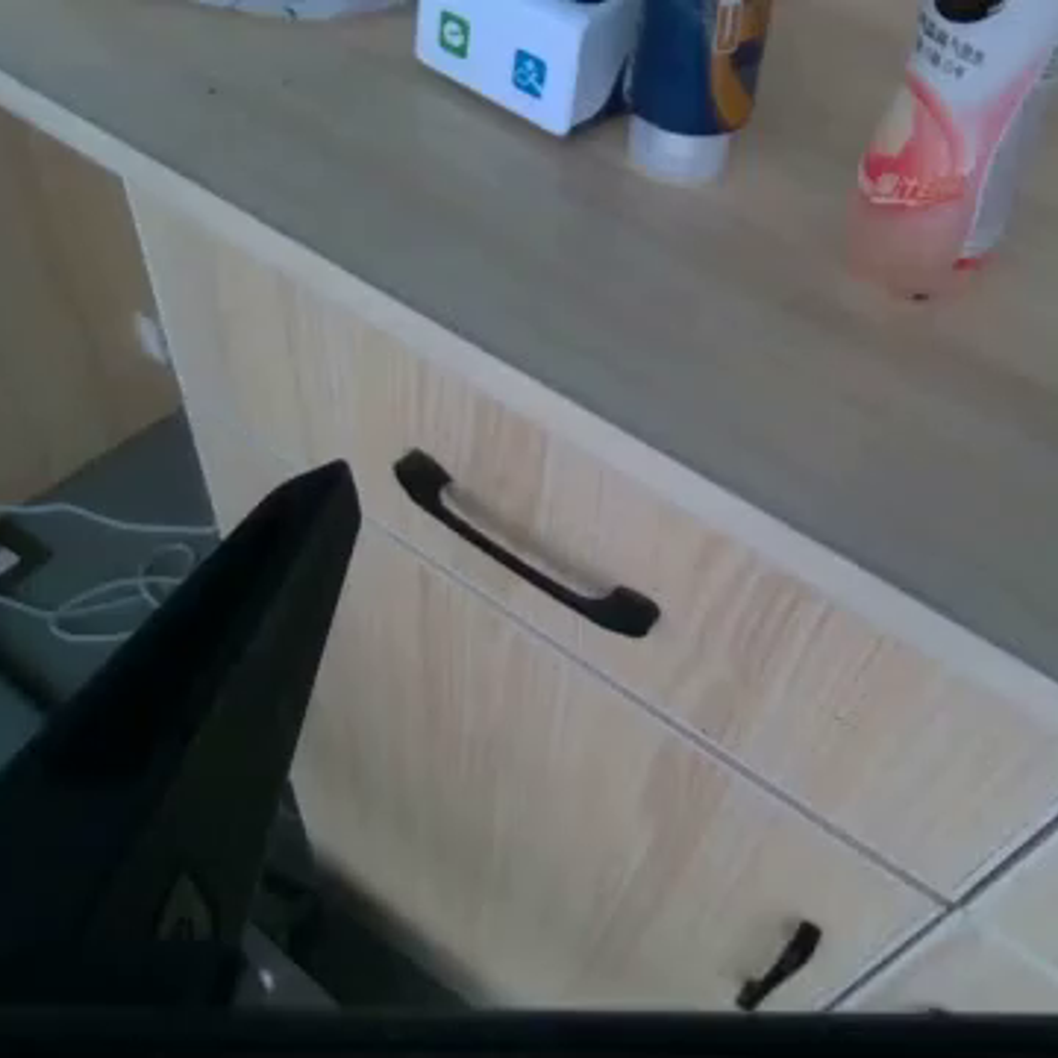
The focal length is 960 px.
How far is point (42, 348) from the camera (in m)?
1.252
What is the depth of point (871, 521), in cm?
33.8
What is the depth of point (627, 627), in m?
0.395
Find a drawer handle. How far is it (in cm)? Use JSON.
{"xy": [621, 612], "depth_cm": 39.4}
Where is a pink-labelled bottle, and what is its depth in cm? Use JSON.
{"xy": [1000, 48], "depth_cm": 32.1}
